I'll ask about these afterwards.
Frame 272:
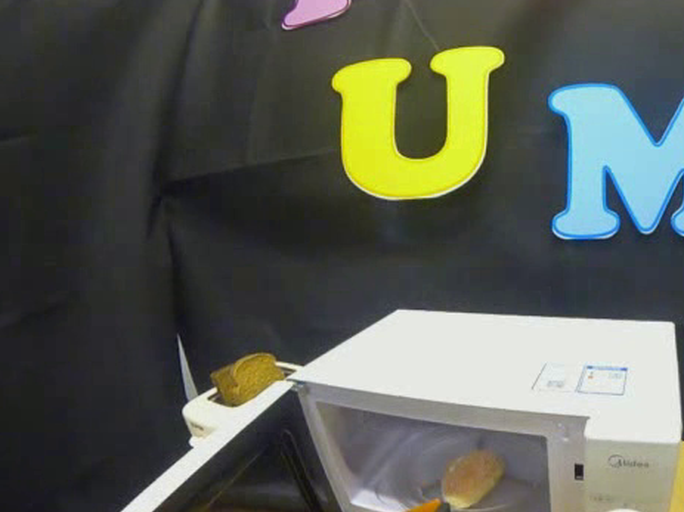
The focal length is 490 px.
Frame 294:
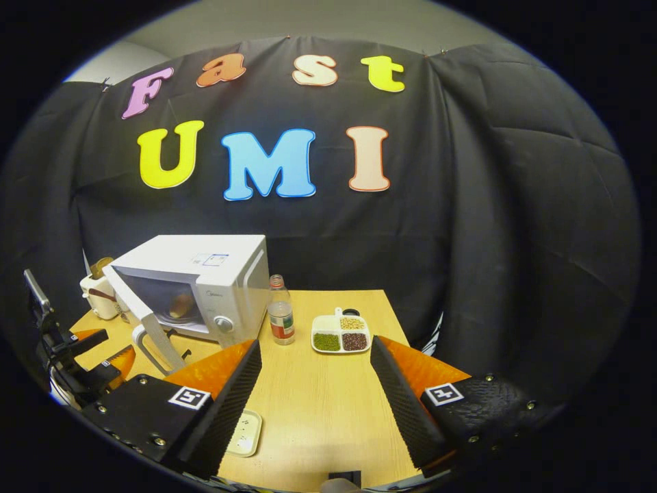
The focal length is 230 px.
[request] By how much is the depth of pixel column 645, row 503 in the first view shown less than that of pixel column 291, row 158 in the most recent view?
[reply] 45.9 cm
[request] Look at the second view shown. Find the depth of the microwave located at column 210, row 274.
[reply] approximately 40.0 cm
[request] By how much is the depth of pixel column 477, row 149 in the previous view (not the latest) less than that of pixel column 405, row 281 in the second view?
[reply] 14.7 cm
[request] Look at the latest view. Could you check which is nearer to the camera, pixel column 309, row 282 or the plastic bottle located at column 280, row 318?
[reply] the plastic bottle located at column 280, row 318
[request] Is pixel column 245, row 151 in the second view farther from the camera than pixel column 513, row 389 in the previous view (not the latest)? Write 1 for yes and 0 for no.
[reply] 1
